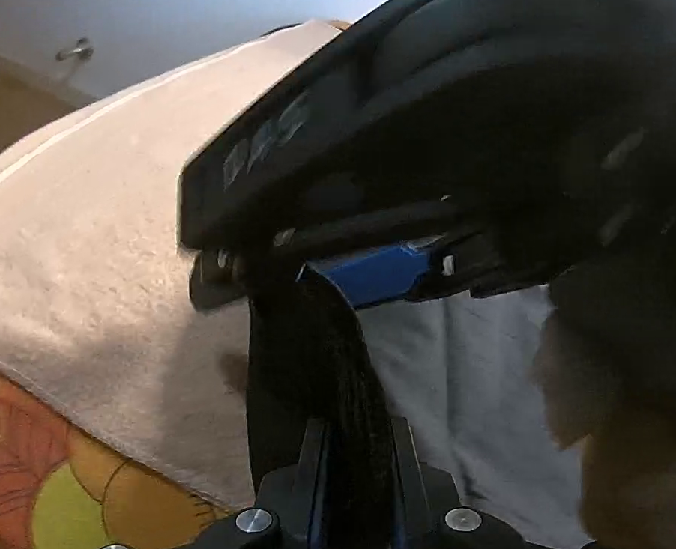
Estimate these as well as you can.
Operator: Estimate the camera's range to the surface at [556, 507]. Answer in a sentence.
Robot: The surface at [556, 507] appears at a camera distance of 16 centimetres.
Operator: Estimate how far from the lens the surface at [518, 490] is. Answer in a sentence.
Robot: In camera coordinates, the surface at [518, 490] has a depth of 16 centimetres.
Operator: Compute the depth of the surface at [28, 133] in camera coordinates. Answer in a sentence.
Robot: The surface at [28, 133] lies at roughly 68 centimetres from the camera.
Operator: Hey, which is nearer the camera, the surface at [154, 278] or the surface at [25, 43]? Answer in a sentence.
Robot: In the comparison between the surface at [154, 278] and the surface at [25, 43], the closer to the camera is the surface at [154, 278].
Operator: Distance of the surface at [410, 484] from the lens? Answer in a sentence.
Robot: The surface at [410, 484] appears at a camera distance of 8 centimetres.
